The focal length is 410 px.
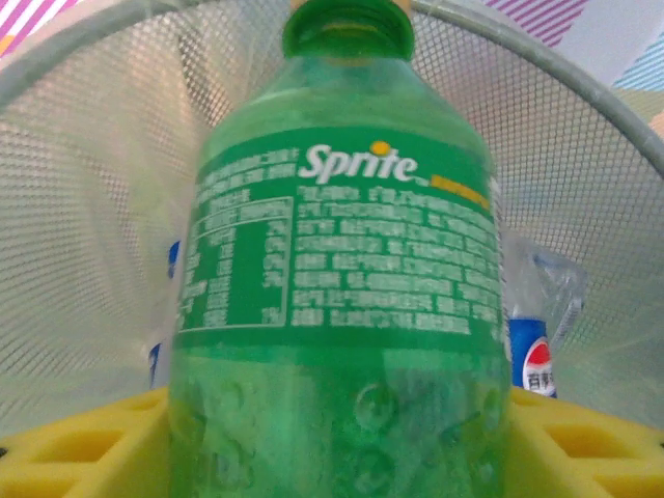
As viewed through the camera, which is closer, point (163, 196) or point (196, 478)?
point (196, 478)

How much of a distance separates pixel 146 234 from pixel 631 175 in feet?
0.749

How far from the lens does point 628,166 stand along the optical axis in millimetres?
173

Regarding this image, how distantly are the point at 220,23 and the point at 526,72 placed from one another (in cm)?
13.6

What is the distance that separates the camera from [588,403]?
18.6 centimetres

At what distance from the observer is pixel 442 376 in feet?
0.201

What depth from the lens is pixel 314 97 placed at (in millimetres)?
73

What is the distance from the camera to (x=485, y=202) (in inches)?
3.07

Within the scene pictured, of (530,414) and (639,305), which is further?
(639,305)

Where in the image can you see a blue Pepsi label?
(532, 358)

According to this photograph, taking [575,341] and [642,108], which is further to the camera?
[642,108]

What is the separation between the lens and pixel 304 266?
6.3cm

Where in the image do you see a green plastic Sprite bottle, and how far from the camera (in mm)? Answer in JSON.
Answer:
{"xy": [342, 259], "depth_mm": 63}

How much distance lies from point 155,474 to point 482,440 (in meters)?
0.055

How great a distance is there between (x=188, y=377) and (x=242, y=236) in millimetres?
26

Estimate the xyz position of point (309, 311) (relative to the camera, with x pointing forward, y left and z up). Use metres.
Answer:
(0.061, 0.002, -0.009)

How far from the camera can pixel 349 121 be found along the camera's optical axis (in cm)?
6.9

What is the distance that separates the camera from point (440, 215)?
69 mm

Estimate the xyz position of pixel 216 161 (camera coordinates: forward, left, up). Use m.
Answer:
(0.077, 0.021, 0.017)
